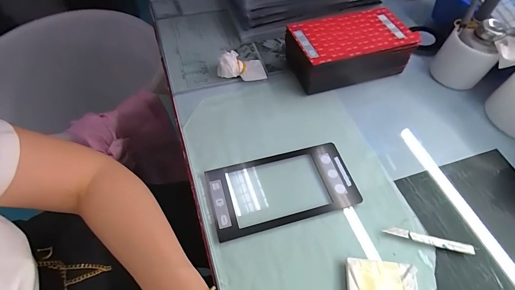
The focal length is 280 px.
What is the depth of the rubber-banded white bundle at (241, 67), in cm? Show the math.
Edges: (217, 68), (267, 76)
Actual size across the line of sight ~ 8.7 cm
Apparent size = sqrt((267 - 217)**2 + (76 - 68)**2) = 51 px
Depth = focal length * actual size / apparent size = 280 * 8.7 / 51 = 47.8 cm
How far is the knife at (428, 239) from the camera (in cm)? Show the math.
Edges: (382, 230), (474, 251)
Actual size across the line of sight ~ 11.9 cm
Apparent size = sqrt((474 - 382)**2 + (251 - 230)**2) = 94 px
Depth = focal length * actual size / apparent size = 280 * 11.9 / 94 = 35.4 cm
